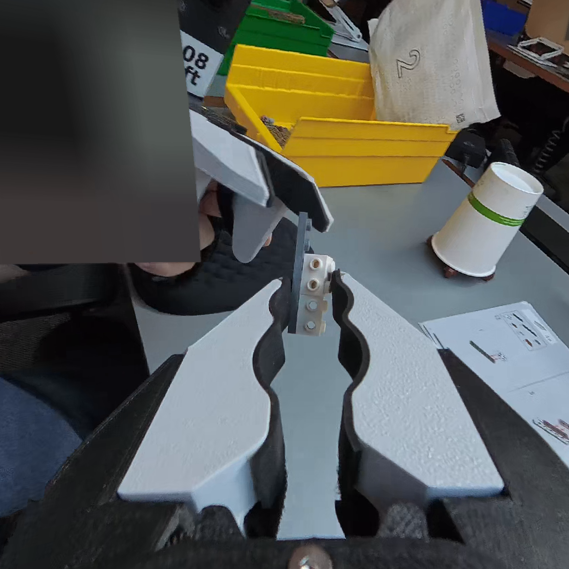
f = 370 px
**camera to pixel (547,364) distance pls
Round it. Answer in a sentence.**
Pixel (547,364) has a depth from the camera of 38 centimeters.

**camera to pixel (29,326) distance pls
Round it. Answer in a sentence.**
Pixel (29,326) has a depth from the camera of 108 centimeters.

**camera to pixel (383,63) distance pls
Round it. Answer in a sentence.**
Pixel (383,63) has a depth from the camera of 61 centimeters.

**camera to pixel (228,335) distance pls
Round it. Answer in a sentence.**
Pixel (228,335) has a depth from the camera of 10 centimeters.

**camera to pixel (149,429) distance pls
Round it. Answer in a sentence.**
Pixel (149,429) has a depth from the camera of 8 centimeters.

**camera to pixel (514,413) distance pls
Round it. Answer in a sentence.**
Pixel (514,413) has a depth from the camera of 7 centimeters.

